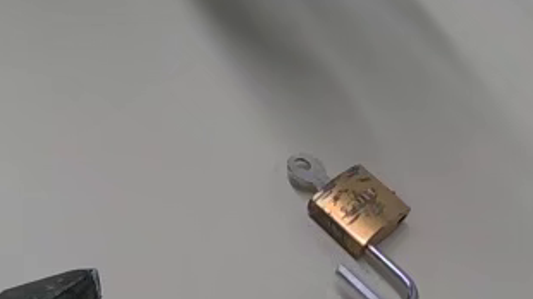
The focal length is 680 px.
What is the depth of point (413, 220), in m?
0.22
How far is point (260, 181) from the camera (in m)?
0.22
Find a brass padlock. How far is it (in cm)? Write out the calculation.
Pixel: (353, 205)
Edge pixels: (337, 241), (407, 206)
Apparent size = √((407 - 337)² + (241 - 206)²) = 78 px
Physical size ≈ 2.5 cm
Distance = focal length × physical size / apparent size = 680 × 2.5 / 78 = 21.8 cm
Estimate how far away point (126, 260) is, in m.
0.20
